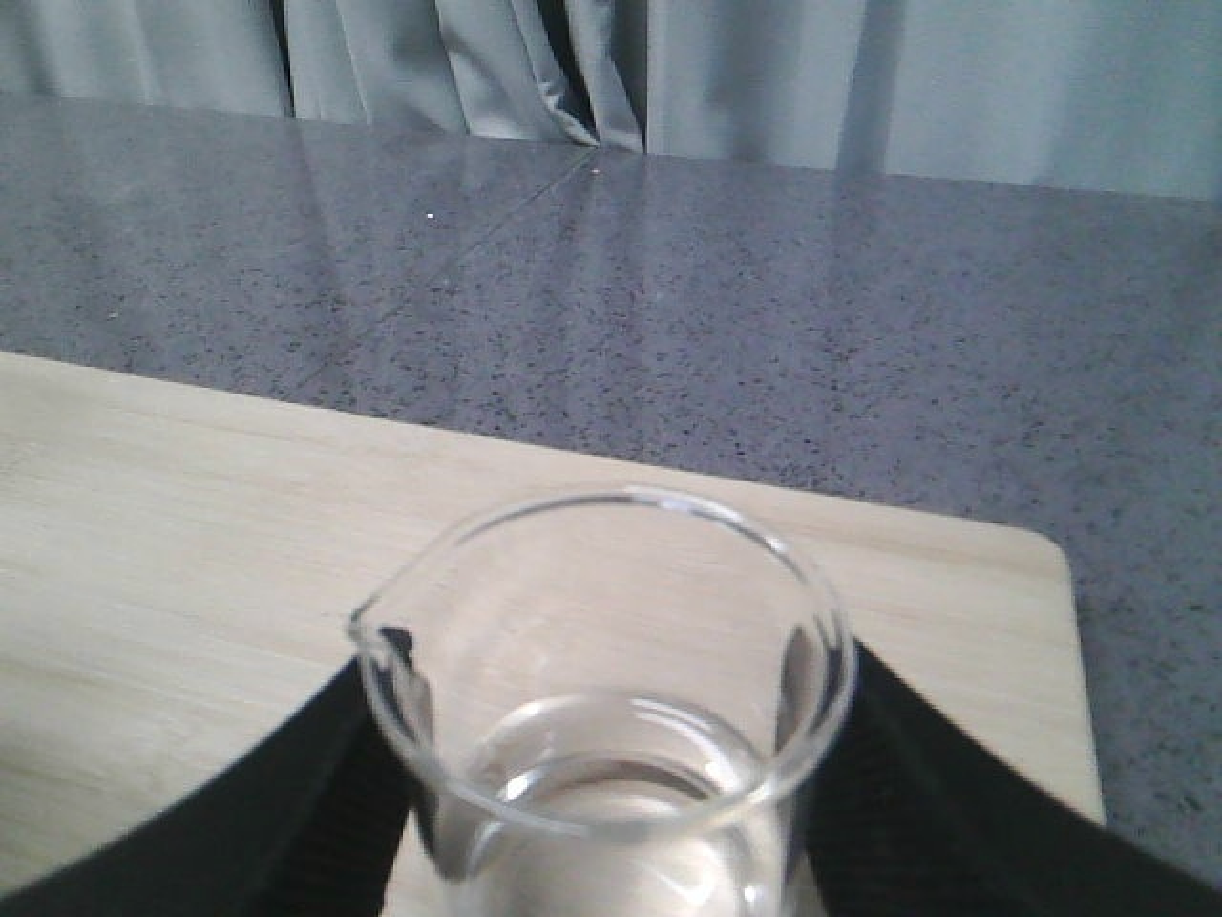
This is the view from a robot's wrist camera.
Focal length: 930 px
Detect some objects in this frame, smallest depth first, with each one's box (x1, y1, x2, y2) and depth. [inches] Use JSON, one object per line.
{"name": "light wooden board", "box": [0, 353, 1102, 890], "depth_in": 7.6}
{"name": "gray curtain", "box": [0, 0, 1222, 199], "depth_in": 17.8}

